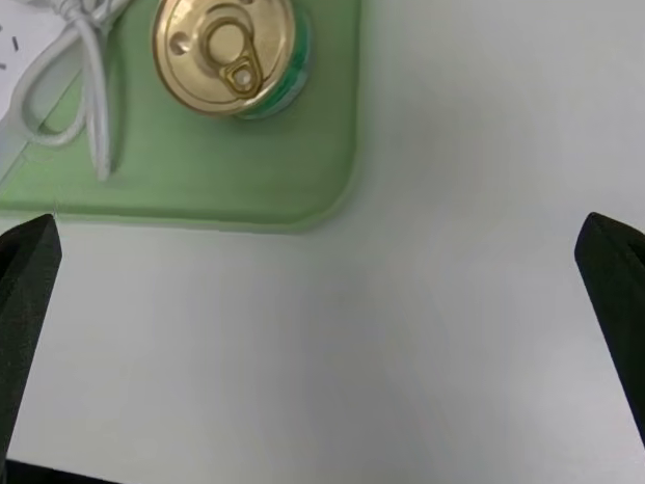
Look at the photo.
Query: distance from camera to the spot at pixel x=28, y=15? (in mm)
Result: About 310 mm
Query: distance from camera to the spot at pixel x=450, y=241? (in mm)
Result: About 299 mm
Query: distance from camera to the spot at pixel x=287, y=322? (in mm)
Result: About 320 mm
